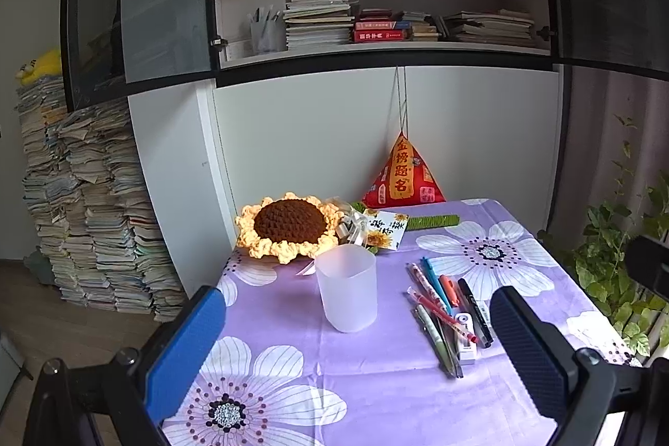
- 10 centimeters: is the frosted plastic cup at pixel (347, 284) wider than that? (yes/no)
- No.
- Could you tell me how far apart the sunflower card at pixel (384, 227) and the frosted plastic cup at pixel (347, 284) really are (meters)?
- 0.242 meters.
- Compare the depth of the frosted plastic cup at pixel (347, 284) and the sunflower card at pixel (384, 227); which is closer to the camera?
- The frosted plastic cup.
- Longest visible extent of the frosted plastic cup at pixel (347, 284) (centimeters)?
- 11.7 centimeters.
